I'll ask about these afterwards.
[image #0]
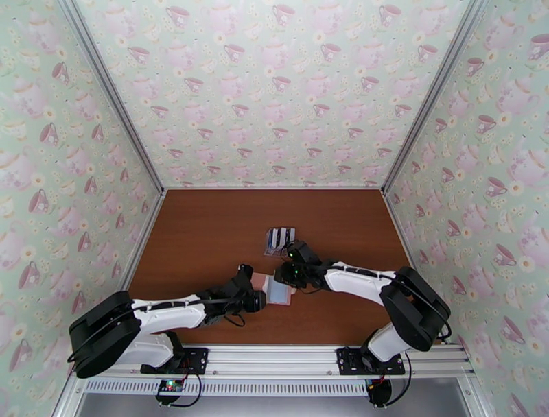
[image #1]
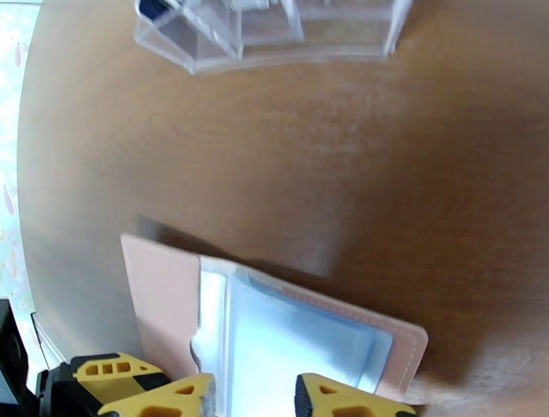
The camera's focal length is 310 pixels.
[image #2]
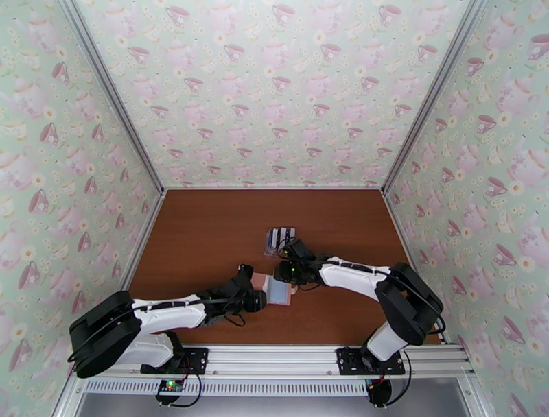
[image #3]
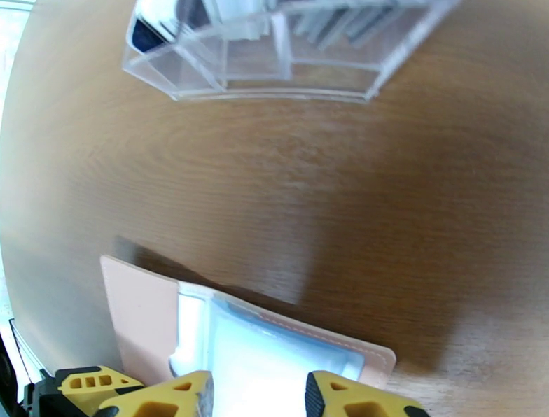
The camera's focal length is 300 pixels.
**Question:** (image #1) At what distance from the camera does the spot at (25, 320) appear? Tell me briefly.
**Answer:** Roughly 43.4 centimetres.

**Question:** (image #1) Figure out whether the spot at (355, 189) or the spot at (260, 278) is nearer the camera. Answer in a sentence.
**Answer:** I'd say the spot at (355, 189).

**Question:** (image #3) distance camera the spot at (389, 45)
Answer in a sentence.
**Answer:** The spot at (389, 45) sits about 9.0 centimetres away.

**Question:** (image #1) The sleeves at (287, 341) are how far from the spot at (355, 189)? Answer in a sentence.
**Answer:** It's about 6.5 centimetres.

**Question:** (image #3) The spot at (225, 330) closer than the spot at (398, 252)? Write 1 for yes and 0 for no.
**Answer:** 0

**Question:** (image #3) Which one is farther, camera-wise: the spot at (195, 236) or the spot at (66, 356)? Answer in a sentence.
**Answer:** The farther one is the spot at (66, 356).

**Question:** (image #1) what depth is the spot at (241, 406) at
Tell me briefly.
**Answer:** Roughly 13.2 centimetres from the viewpoint.

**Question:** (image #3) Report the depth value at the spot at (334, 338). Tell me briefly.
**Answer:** 10.8 centimetres.

